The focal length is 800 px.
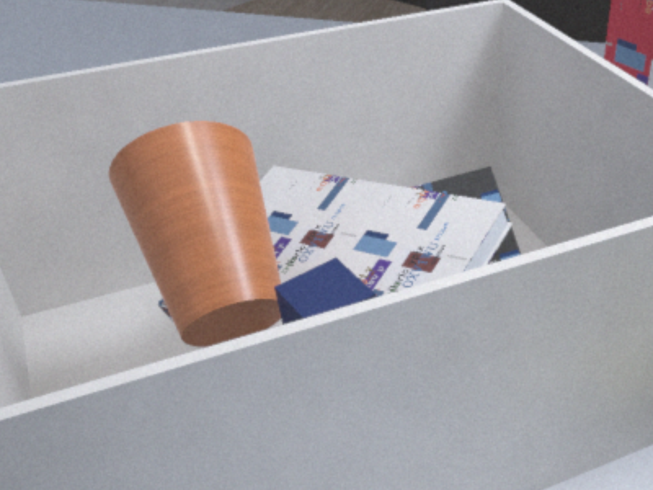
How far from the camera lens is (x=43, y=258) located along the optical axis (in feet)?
1.95

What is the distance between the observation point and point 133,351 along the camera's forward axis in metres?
0.57

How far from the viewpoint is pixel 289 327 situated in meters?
0.32

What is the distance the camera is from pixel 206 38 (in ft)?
3.45

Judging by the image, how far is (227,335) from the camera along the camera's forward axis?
0.43 meters

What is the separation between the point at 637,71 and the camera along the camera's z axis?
64.5 centimetres

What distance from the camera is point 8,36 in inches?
43.04

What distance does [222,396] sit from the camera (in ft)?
1.05

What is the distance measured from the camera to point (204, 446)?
1.085ft
